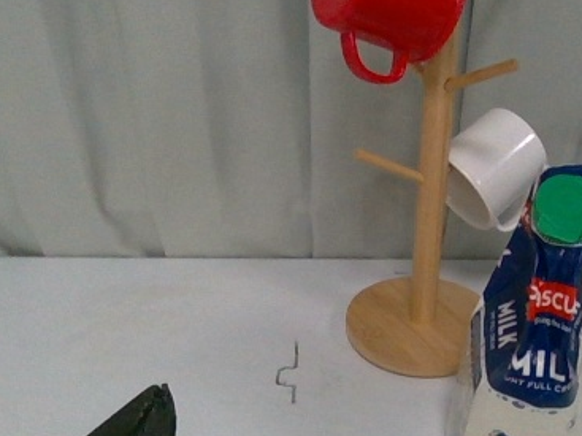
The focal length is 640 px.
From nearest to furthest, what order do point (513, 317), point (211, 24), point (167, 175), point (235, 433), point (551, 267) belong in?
point (551, 267), point (513, 317), point (235, 433), point (211, 24), point (167, 175)

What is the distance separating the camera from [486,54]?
1.574 ft

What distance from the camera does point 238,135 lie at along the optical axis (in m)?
0.54

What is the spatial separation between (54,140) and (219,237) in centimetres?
16.1

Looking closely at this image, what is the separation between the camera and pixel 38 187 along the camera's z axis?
0.58m

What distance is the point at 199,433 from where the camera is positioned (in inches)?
16.88

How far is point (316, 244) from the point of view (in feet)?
1.98

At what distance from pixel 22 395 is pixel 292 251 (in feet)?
0.85

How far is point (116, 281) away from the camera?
60.9 centimetres

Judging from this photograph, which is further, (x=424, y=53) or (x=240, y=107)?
(x=240, y=107)

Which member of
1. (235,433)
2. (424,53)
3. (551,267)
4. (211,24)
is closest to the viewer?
(551,267)

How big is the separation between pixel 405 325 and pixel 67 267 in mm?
338

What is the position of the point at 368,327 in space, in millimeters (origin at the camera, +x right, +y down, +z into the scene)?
(62, 88, 500)

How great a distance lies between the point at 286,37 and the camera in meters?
0.49

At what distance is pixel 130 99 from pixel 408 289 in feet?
0.91

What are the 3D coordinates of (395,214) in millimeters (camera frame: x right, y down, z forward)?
(96, -3, 573)

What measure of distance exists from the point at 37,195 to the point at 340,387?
1.060 ft

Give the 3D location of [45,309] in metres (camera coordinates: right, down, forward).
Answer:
(-0.212, 0.081, 0.572)

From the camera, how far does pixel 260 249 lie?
24.12 inches

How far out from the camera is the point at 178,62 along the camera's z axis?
50.5 centimetres

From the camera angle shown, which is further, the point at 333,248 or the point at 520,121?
the point at 333,248

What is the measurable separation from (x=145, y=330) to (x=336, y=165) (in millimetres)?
211

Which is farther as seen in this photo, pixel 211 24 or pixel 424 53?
pixel 211 24
